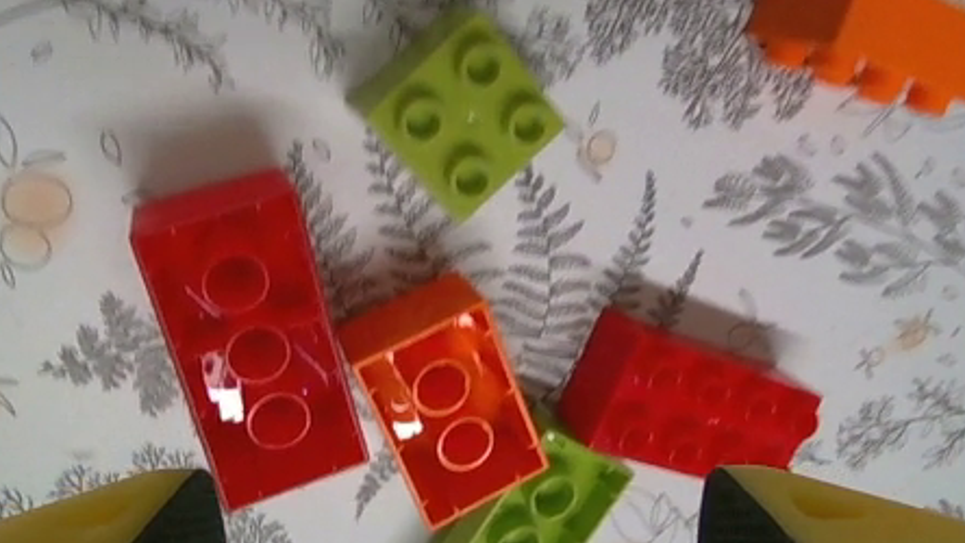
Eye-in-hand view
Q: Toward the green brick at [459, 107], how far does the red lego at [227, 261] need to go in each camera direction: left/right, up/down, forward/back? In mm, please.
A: right 44 millimeters, up 30 millimeters, forward 11 millimeters
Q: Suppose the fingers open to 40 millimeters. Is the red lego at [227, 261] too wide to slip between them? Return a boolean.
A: false
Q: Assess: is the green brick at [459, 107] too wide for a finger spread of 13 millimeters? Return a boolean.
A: true
